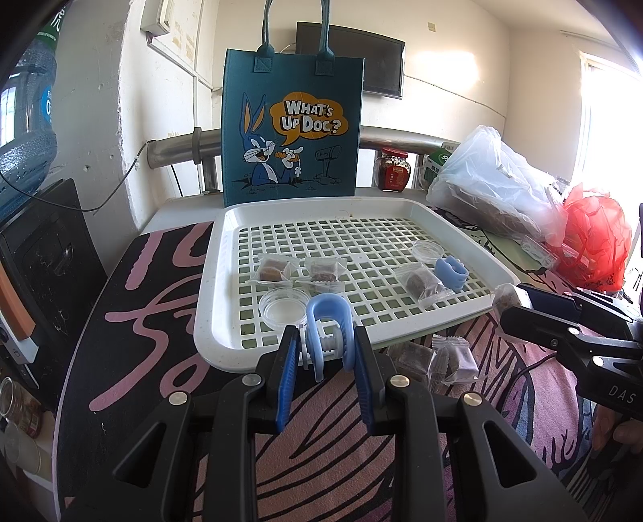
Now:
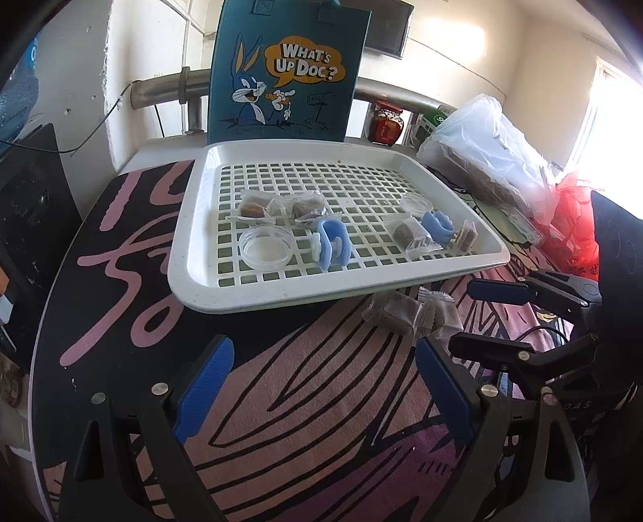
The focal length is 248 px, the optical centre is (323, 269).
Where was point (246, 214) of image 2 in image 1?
[264, 278]
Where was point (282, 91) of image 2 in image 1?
[291, 149]
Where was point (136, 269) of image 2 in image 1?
[162, 328]
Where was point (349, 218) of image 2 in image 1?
[363, 273]
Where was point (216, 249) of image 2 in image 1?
[238, 311]
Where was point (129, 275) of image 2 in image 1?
[156, 334]
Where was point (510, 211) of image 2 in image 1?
[522, 239]
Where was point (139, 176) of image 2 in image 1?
[161, 237]
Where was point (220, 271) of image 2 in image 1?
[243, 332]
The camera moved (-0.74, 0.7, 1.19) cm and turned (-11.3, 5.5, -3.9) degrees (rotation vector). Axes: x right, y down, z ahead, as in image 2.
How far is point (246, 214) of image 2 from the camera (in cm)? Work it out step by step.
Same point in image 1: (264, 278)
Lens distortion: small
Corrected for the turn = (264, 278) rotated by (11.3, -5.5, 3.9) degrees = (238, 223)
Parallax in y = 223 - 214 = 9 px, too small to triangulate
Depth by eye ≈ 19.2 cm
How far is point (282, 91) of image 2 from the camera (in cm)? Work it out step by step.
Same point in image 1: (291, 149)
Lens distortion: too large to triangulate
Depth by eye ≈ 34.1 cm
